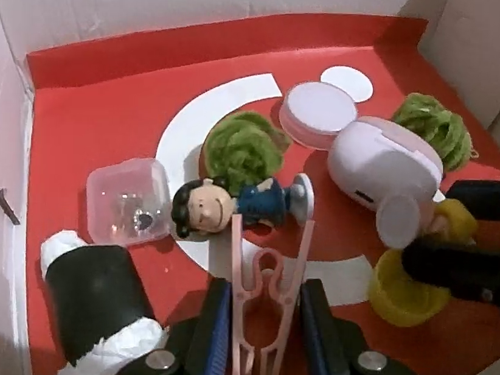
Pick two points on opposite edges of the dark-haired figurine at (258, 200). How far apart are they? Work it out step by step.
Physical size ≈ 5.3 cm
Opposite edges: (171, 210), (313, 195)
Size in the image = √((313 − 171)² + (210 − 195)²) = 143 px
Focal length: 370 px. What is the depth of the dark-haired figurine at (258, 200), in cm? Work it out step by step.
Distance from the camera = focal length × physical size / size in the image = 370 × 5.3 / 143 = 13.7 cm
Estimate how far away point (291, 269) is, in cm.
13.2
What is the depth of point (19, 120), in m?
0.158
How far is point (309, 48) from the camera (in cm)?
22.4
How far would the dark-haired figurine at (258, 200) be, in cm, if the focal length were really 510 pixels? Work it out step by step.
Distance from the camera = focal length × physical size / size in the image = 510 × 5.3 / 143 = 18.9 cm
